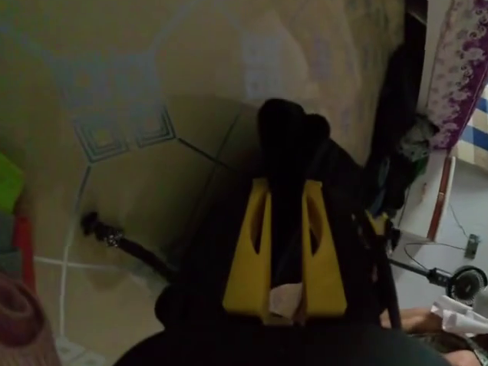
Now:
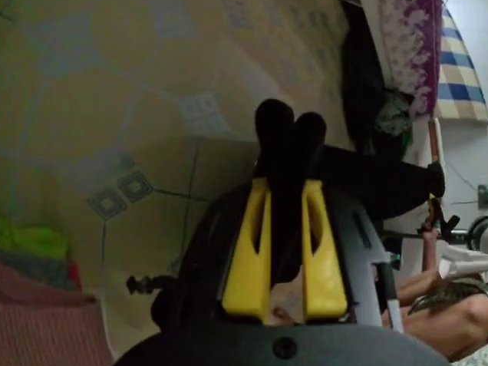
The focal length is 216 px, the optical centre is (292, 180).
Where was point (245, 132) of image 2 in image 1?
hidden
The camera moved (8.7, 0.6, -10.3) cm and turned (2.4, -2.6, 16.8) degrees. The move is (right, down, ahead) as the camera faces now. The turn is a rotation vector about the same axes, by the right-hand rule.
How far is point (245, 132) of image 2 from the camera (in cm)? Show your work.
Match in image 1: hidden, so can't triangulate
Estimated depth ≈ 48.6 cm
